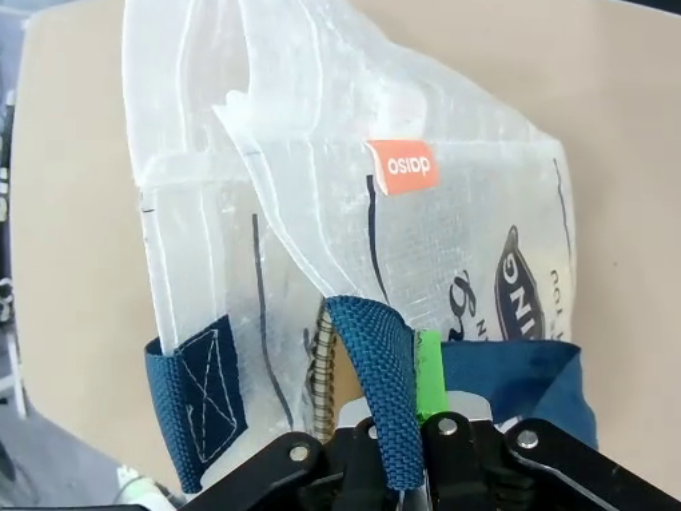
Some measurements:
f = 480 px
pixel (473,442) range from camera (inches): 3.7
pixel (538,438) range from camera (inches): 3.6
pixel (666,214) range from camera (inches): 12.3
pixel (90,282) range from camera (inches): 20.8
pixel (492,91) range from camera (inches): 13.6
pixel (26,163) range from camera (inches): 21.4
